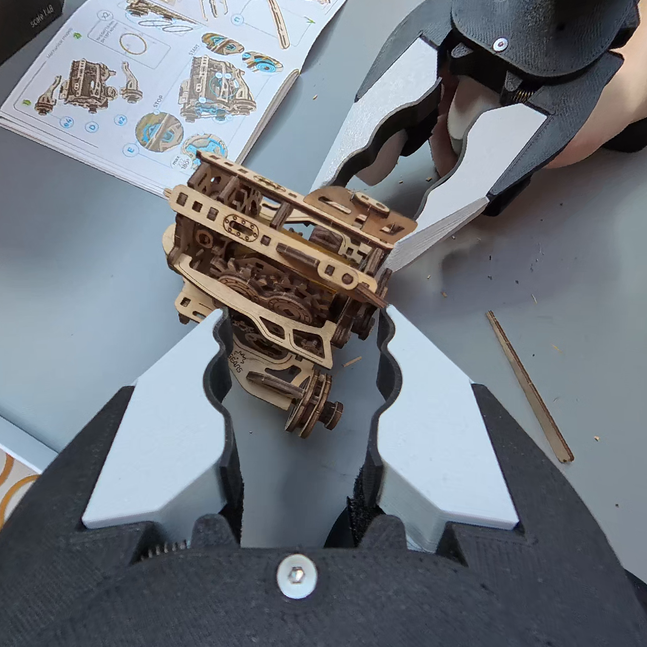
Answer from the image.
Q1. From where this photo was taken, how far away is the surface at (298,424)? (Unit: cm) A rough figure will do. Digits only.
A1. 14

Q2. Camera distance of the surface at (322,204)? (Unit: cm) A rough figure will do. Digits only.
A2. 14

Q3. Are the camera and the surface at (636,487) less than 10 centimeters apart? Write 1 for yes and 0 for no.
A3. 0

Q4. Tell me the distance from the camera to the surface at (108,120). (Unit: cm) A rough figure will do. Digits only.
A4. 22

Q5. Let me know whether the surface at (191,227) is farther from the camera than 9 centimeters. Write 1 for yes and 0 for no.
A5. 1

Q6. which is nearer, the surface at (410,236) or the surface at (599,410)
A6. surface at (410,236)

